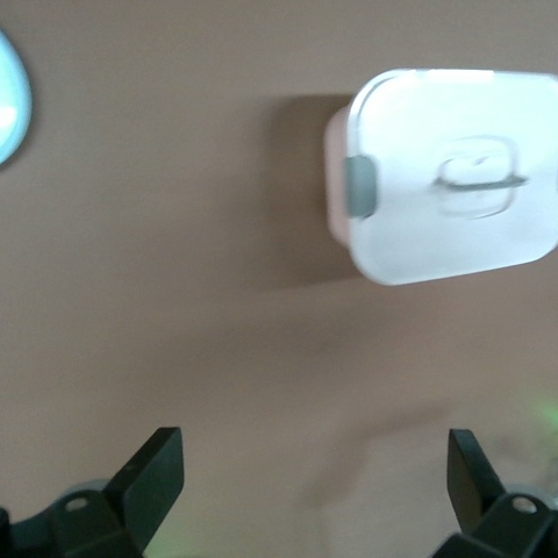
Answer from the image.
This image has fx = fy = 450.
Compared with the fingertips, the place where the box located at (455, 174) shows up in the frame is higher.
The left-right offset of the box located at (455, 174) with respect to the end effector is 14.1 cm to the right.
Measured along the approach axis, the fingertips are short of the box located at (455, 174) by 38.1 cm.
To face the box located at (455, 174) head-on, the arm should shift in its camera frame up.
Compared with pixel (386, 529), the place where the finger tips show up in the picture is higher.
